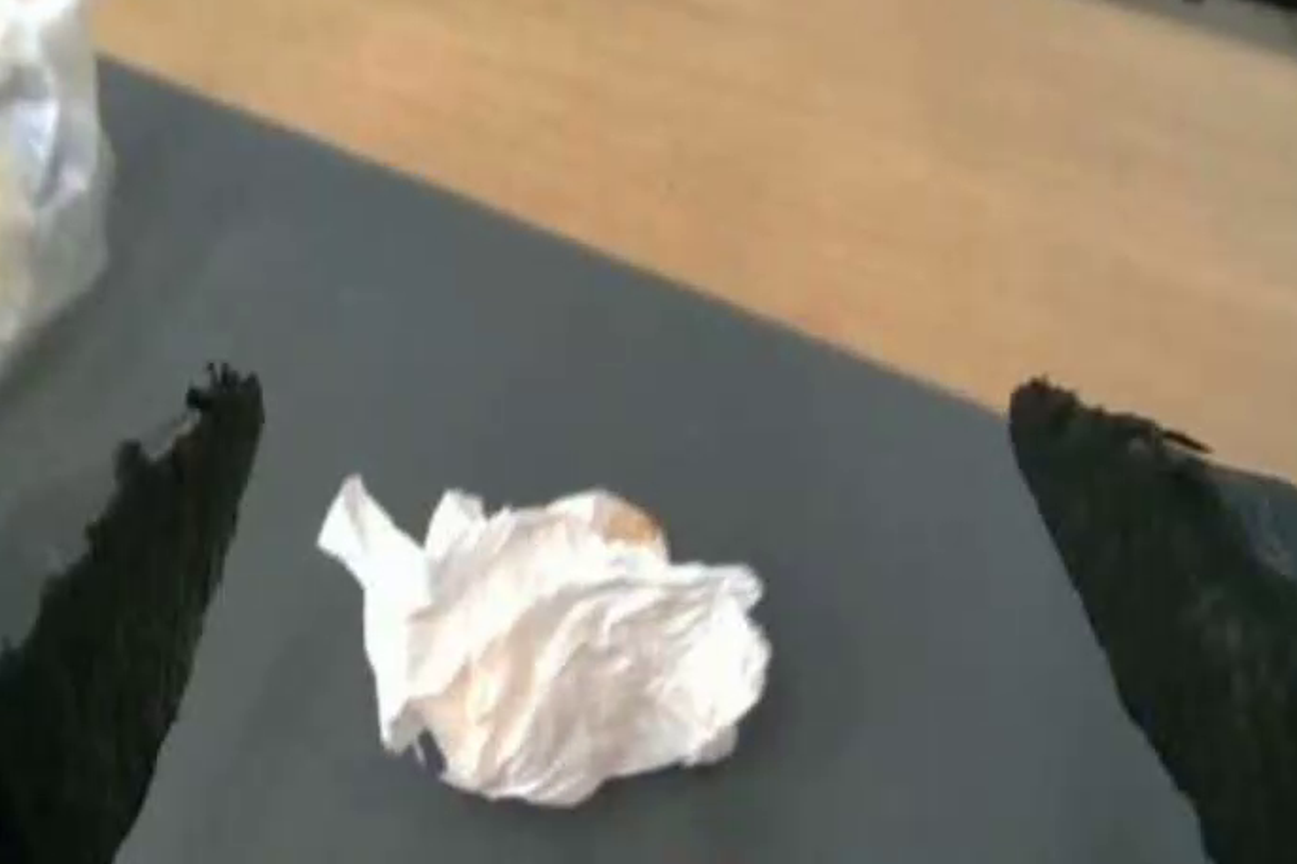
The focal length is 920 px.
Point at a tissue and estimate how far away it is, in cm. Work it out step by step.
Pixel: (556, 638)
Edges: (364, 637), (770, 658)
Size in pixels = √((770 − 364)² + (658 − 637)²) = 407 px
Real size ≈ 9.0 cm
Distance = focal length × real size / size in pixels = 920 × 9.0 / 407 = 20.3 cm
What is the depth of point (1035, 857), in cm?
21.6
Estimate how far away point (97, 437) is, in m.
0.241
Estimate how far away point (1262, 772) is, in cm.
8.5
